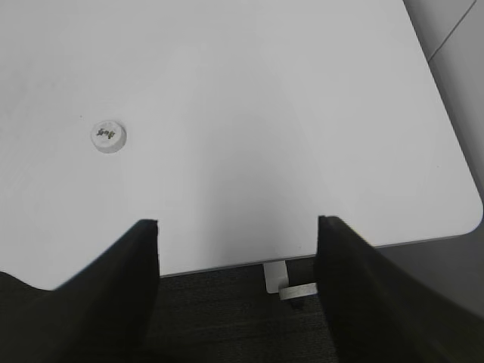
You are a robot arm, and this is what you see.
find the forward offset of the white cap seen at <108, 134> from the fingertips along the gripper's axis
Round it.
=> 0.24 m
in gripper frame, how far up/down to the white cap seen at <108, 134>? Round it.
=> 0.04 m down
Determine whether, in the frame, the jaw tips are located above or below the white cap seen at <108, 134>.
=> Below
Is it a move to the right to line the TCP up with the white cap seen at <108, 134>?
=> Nope
